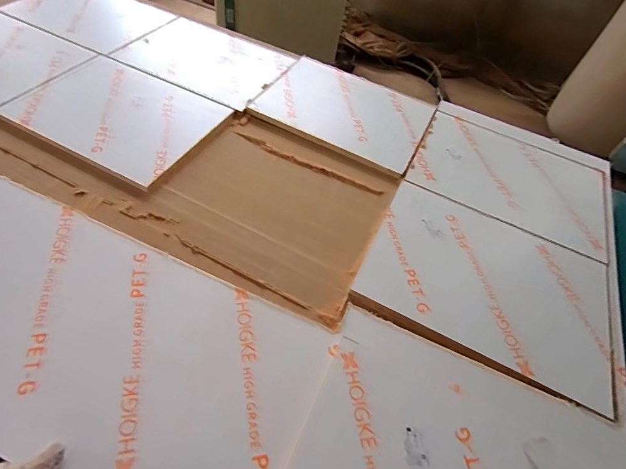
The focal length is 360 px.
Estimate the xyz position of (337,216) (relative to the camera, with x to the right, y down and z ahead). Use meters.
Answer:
(0.052, -0.041, 0.815)

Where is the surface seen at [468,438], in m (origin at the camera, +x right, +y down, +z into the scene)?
(0.226, 0.298, 0.548)

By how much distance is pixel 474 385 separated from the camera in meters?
0.60

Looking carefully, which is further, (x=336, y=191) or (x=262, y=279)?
(x=336, y=191)

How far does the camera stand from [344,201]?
844 mm

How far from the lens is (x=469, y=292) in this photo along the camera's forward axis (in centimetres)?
73.1

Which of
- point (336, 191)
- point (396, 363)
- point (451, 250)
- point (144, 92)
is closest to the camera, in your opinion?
point (396, 363)

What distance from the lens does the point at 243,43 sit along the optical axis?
1181 mm

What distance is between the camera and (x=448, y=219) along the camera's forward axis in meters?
0.83

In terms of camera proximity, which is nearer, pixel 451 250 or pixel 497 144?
pixel 451 250

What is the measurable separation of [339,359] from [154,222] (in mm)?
456

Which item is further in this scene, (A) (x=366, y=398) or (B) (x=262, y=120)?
(B) (x=262, y=120)

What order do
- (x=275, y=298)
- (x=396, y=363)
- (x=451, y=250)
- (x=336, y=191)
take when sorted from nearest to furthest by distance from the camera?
(x=396, y=363)
(x=275, y=298)
(x=451, y=250)
(x=336, y=191)

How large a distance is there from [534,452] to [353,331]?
0.30 metres

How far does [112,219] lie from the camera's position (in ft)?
2.39

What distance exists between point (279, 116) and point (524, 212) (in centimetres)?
64.9

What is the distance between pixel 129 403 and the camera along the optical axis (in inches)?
20.44

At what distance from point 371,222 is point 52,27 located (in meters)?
1.20

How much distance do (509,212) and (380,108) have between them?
0.44 m

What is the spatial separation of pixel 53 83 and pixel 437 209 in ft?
3.35

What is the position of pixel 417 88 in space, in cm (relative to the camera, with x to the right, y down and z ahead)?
(70.6, -100.3, 254.1)

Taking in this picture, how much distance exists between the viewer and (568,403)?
61.2 cm

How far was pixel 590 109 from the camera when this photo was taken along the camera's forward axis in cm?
205.8
